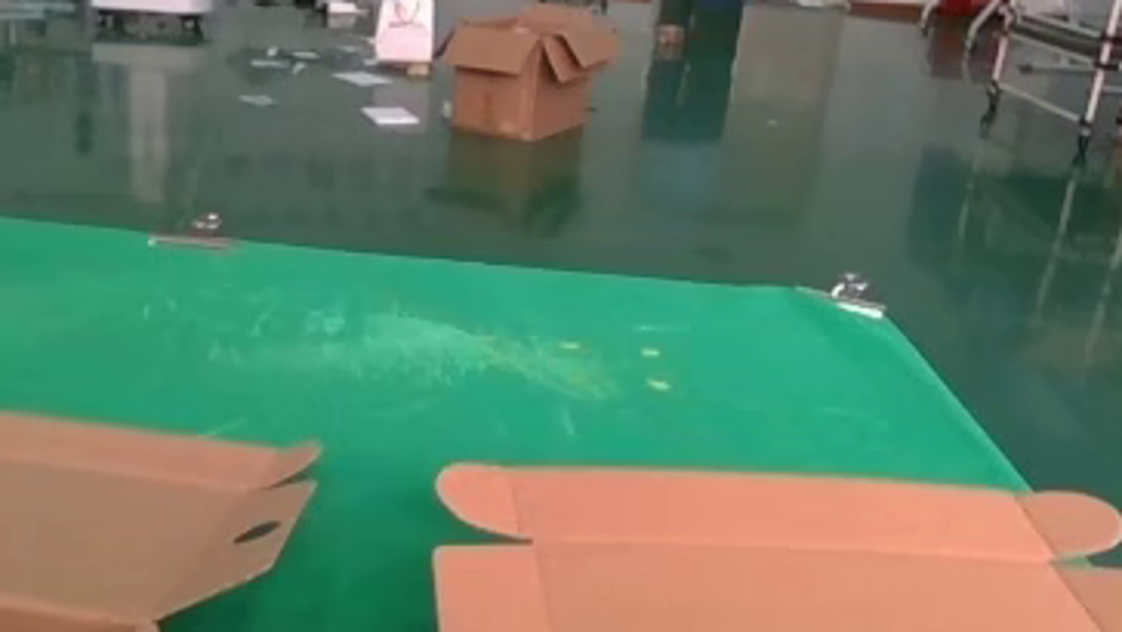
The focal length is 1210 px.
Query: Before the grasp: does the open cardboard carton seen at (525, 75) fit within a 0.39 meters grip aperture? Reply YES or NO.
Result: NO.
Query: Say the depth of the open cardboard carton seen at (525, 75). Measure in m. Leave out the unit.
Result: 4.03
